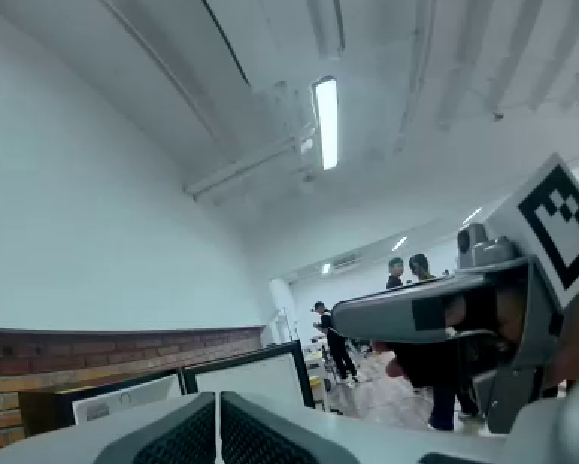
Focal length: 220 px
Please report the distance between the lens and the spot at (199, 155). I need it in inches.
86.0
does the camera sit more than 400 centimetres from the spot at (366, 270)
yes
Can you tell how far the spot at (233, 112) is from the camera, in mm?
2132
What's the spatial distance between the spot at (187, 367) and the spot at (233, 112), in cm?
225.1
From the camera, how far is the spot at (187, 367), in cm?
56.3
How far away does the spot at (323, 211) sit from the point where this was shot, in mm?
3635
